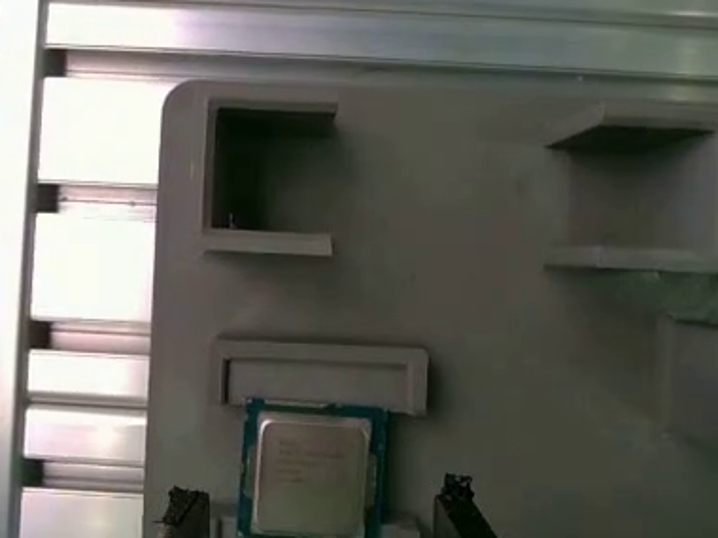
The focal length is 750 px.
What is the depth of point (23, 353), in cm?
21.8
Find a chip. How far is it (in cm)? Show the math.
Location: (310, 457)
Edge pixels: (243, 467), (381, 477)
Size in the image = √((381 - 243)² + (477 - 467)²) = 138 px
Physical size ≈ 3.6 cm
Depth = focal length · physical size / size in the image = 750 · 3.6 / 138 = 19.6 cm
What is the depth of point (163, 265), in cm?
21.1
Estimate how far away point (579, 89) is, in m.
0.218
